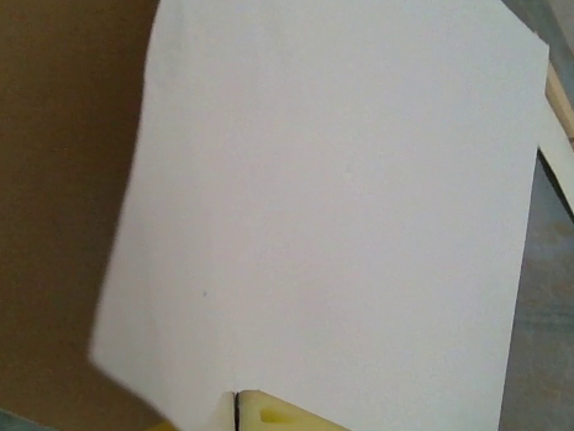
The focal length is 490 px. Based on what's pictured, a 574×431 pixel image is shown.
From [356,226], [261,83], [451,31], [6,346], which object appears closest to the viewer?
[6,346]

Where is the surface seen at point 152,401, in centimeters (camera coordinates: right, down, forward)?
(-4.8, 6.6, 16.5)

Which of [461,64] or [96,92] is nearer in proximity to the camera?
[96,92]

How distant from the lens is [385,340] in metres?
0.240

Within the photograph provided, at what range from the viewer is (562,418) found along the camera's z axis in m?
0.411

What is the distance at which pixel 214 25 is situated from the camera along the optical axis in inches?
7.45

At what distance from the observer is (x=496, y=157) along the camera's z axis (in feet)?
1.079

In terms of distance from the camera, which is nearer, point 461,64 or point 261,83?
point 261,83

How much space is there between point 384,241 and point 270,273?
0.074m

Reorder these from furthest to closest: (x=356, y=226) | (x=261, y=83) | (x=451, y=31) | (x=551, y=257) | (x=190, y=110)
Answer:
(x=551, y=257), (x=451, y=31), (x=356, y=226), (x=261, y=83), (x=190, y=110)

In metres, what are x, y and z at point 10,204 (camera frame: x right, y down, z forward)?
(-0.085, -0.004, 0.142)

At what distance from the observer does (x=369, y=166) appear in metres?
0.241

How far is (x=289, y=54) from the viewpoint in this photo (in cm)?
21.3

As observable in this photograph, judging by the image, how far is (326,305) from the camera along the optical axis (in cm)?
21.4

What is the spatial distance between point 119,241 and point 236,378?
66mm

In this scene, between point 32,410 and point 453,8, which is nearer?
point 32,410

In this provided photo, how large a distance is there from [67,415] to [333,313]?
0.385ft

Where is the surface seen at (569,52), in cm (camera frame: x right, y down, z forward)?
(29.2, -16.8, 54.2)

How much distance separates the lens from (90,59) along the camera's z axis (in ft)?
0.553

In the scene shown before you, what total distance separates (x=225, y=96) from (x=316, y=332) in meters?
0.105

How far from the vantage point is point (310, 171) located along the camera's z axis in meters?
0.214

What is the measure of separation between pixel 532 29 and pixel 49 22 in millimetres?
450

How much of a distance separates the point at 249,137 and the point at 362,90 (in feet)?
0.247
